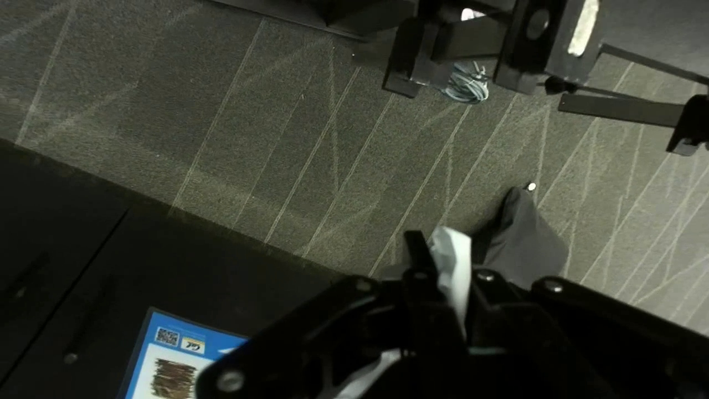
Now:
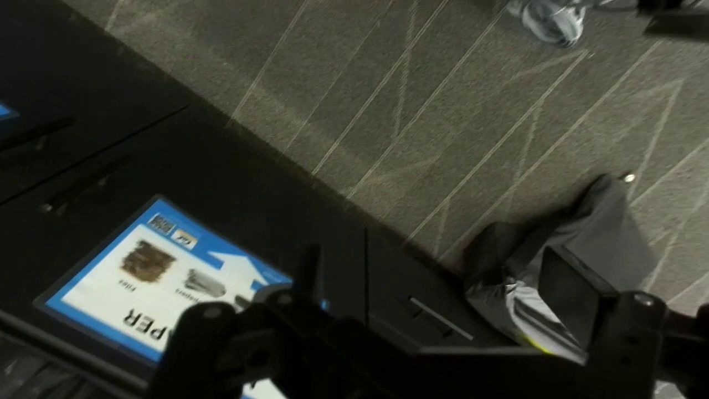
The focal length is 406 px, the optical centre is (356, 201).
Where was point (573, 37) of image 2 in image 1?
[483, 98]
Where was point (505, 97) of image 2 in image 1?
[423, 140]
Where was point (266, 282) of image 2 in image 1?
hidden
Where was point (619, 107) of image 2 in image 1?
[510, 132]
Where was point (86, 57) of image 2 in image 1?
[14, 180]
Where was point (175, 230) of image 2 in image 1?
[182, 339]
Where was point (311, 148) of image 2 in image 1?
[259, 218]
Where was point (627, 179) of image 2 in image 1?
[530, 188]
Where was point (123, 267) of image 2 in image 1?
[155, 393]
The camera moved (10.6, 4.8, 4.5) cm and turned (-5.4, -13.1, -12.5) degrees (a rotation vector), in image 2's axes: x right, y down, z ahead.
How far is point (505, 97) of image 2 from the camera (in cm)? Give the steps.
Match in image 1: (423, 140)
Lens distortion: small
With the camera's turn undone = (423, 140) rotated by (5.4, 13.1, 12.5) degrees = (543, 123)
Parallax in x = 543 - 505 = 38 px
Pixels from centre = 543 - 356 = 187 px
Depth = (focal length · move right - pixels from centre · move ahead) / parallax = (406 · 10.6 - 187 · 4.5) / 38 = (4303.6 - 841.5) / 38 = 3462.1 / 38 = 91.1 cm
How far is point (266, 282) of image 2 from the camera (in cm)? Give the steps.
Match in image 1: hidden, so can't triangulate
Estimated depth ≈ 55.9 cm
